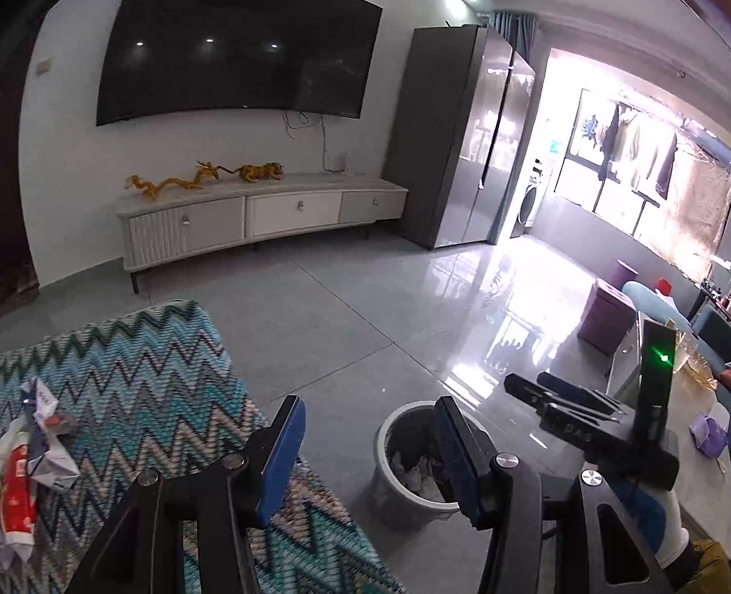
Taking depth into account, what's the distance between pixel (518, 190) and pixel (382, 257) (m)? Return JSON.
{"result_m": 1.64}
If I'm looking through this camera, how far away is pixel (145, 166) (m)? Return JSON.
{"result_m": 1.07}
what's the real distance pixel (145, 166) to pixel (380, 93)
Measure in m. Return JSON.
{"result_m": 1.56}
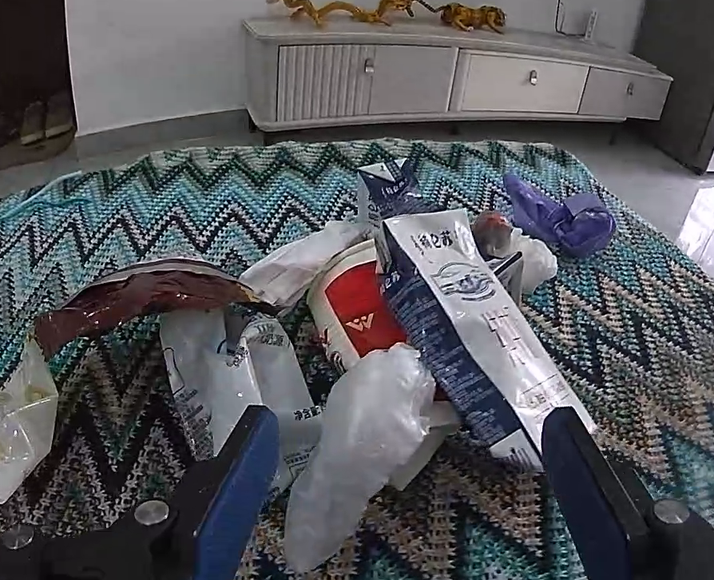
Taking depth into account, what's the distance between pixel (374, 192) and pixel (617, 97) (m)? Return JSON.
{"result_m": 1.92}
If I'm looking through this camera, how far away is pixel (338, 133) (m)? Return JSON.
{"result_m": 1.60}
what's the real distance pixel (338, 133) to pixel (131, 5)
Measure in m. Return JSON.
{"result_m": 0.82}
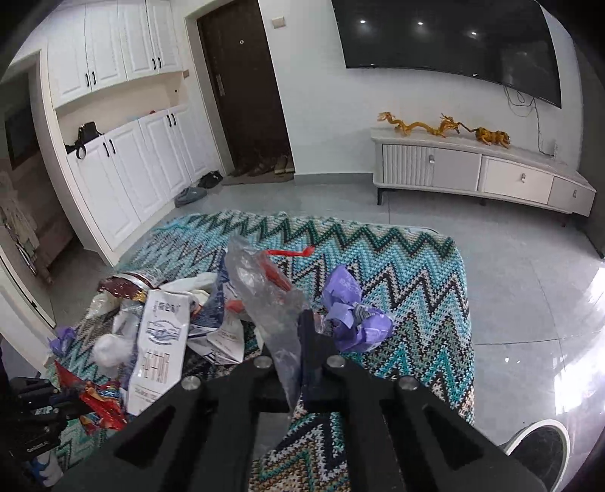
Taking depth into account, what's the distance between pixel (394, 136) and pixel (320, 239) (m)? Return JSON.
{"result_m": 1.04}
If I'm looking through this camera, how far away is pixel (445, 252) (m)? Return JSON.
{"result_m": 0.27}
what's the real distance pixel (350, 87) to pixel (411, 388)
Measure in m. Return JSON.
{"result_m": 1.50}
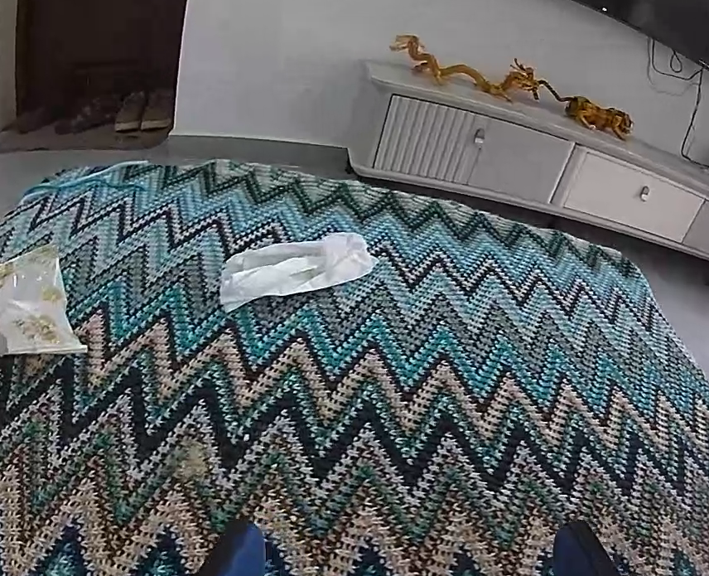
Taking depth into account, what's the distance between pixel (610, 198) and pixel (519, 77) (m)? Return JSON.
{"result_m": 0.50}
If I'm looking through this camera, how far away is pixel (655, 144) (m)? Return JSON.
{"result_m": 1.69}
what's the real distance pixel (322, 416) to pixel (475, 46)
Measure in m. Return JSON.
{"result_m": 1.54}
